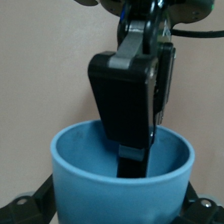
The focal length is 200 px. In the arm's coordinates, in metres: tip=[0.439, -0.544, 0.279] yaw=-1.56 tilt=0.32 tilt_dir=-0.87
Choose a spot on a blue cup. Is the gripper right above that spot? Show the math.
Blue cup: pixel (119, 198)
Spot straight below the gripper: (118, 183)
Offset right in the picture: about -0.015 m
Offset up in the picture: about 0.015 m, after correcting for the viewing angle (in raw pixels, the point is below the landing spot)
Picture right, in the arm's axes = (cos(yaw), sin(yaw)) = (cos(-1.56), sin(-1.56)) = (0.011, -1.000)
Picture up, in the arm's axes = (-sin(yaw), cos(yaw)) = (1.000, 0.011)
Move = offset right * picture right + offset up * picture up = -0.015 * (0.011, -1.000) + 0.015 * (1.000, 0.011) = (0.015, 0.015) m
Goal = tip + move = (0.439, -0.544) + (0.015, 0.015) = (0.454, -0.529) m
Distance to move = sqrt(0.015^2 + 0.015^2) = 0.021 m
Lined up (within 0.02 m)? 0.021 >= 0.02, so no
